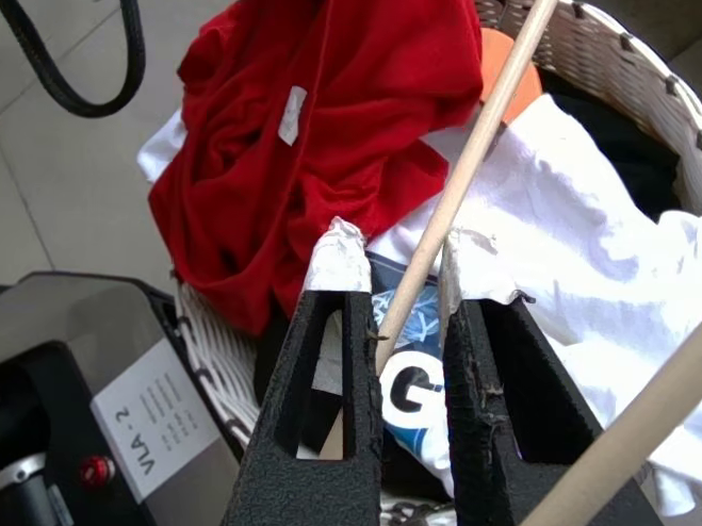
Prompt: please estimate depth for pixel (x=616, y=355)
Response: 353 mm

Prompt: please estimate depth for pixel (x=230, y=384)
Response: 472 mm

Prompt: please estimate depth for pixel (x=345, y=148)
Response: 390 mm

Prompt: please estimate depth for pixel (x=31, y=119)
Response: 1062 mm

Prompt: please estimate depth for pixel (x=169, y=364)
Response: 571 mm

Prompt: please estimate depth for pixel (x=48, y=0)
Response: 1109 mm

